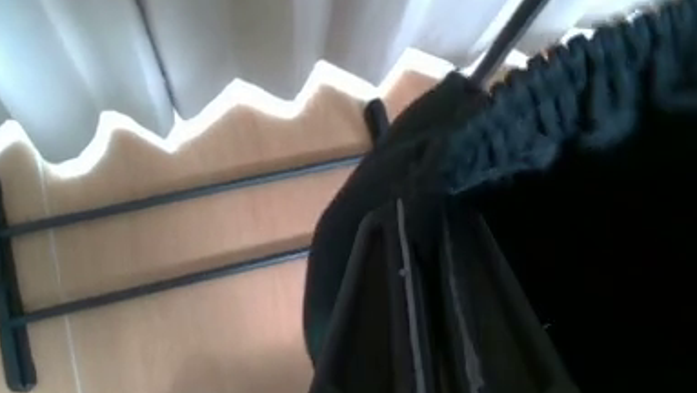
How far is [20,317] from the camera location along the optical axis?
1.023 m

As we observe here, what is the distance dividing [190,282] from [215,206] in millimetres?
154

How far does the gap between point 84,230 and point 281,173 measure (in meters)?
0.374

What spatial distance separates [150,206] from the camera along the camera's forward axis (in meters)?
1.135

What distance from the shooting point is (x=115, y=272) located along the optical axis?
3.549 ft

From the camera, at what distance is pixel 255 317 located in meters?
1.133

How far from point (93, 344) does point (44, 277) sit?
0.146 m

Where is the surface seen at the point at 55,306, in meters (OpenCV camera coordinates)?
(-0.511, 0.193, 1.046)

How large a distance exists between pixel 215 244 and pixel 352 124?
37.7 centimetres

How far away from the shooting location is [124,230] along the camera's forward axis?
110.8 cm

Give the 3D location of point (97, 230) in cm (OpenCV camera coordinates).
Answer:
(-45.6, 6.2, 109.9)

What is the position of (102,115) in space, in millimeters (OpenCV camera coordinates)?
(-443, -145, 1108)

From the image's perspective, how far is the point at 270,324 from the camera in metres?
1.135

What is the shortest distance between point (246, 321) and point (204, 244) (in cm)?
16.5

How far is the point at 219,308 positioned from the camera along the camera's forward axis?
1.123 metres

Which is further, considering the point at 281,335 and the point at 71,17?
the point at 281,335

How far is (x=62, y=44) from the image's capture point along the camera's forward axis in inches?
34.01

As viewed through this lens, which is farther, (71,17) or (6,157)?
(6,157)

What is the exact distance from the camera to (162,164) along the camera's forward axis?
1.162m

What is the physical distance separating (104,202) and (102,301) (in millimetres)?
180
